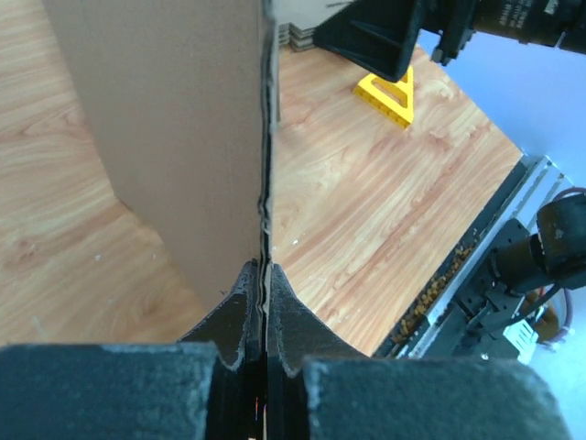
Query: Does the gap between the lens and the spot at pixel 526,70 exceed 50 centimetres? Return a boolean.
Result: True
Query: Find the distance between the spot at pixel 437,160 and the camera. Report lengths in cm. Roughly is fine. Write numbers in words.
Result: Fifty-nine centimetres.
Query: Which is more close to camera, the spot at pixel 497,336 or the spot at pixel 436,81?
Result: The spot at pixel 497,336.
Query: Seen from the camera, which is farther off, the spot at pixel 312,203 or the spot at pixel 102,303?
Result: The spot at pixel 312,203.
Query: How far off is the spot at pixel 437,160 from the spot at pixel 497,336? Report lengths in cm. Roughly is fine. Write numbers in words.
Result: Twenty-five centimetres.
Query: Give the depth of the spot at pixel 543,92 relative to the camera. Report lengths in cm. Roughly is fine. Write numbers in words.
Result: Sixty-eight centimetres.
